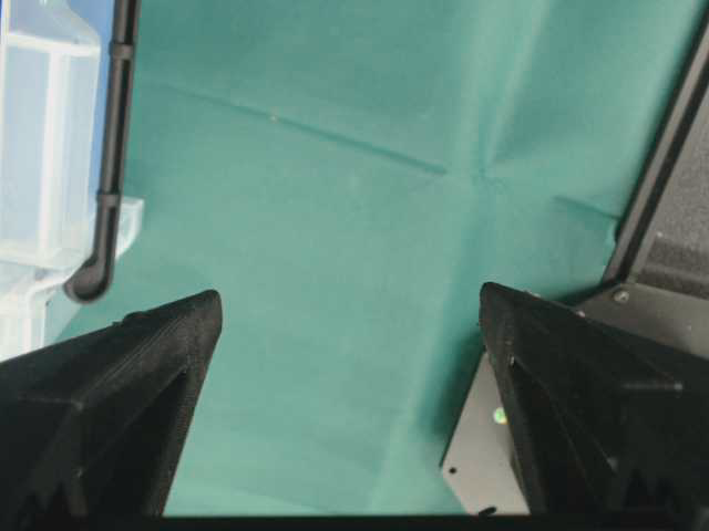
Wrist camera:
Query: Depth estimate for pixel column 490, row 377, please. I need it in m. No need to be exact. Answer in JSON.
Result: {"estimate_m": 0.42}
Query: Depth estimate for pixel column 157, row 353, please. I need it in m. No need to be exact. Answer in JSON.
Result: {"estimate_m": 0.12}
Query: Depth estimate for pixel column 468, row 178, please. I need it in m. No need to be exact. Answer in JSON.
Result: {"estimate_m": 0.40}
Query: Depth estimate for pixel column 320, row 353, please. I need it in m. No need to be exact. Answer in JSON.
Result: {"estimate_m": 0.43}
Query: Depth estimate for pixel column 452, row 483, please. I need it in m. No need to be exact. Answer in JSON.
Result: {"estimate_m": 0.45}
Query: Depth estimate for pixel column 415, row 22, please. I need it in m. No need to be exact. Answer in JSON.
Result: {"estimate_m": 0.37}
